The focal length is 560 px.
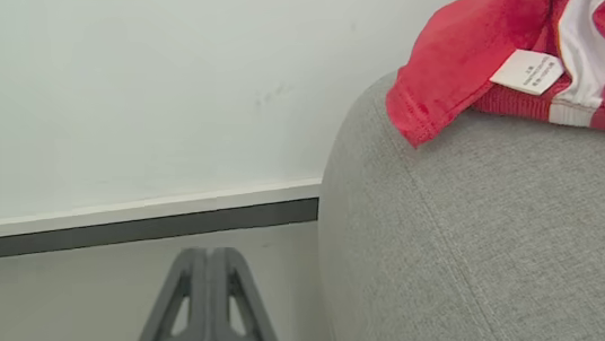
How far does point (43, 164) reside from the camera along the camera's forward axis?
72.4 centimetres

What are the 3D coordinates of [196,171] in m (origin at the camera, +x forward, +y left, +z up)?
(0.764, 0.150, -0.001)

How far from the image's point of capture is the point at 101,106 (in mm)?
694

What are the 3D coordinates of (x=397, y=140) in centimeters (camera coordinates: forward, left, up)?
(38.8, -6.1, 1.9)

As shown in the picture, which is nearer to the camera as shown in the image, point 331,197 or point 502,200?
point 502,200

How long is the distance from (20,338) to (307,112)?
1.588 ft

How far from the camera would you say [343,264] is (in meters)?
0.409

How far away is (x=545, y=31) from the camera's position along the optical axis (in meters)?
0.339

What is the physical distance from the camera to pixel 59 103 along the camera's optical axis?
26.88 inches

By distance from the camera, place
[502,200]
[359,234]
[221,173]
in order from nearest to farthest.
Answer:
1. [502,200]
2. [359,234]
3. [221,173]

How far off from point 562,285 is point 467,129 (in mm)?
132

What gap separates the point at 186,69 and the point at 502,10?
433 millimetres

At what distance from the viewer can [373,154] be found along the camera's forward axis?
1.317 feet

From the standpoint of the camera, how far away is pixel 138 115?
2.326 feet

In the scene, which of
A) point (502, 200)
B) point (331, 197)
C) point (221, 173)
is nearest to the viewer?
point (502, 200)

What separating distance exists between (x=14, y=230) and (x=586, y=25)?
74.6 cm

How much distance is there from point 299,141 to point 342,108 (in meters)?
0.071

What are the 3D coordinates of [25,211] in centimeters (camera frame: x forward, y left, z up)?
(76.2, 41.1, -5.9)

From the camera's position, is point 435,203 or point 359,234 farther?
point 359,234

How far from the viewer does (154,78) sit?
0.686 m

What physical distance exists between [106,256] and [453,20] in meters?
0.621

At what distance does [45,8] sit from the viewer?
62.2cm

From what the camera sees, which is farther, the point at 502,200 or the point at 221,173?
the point at 221,173
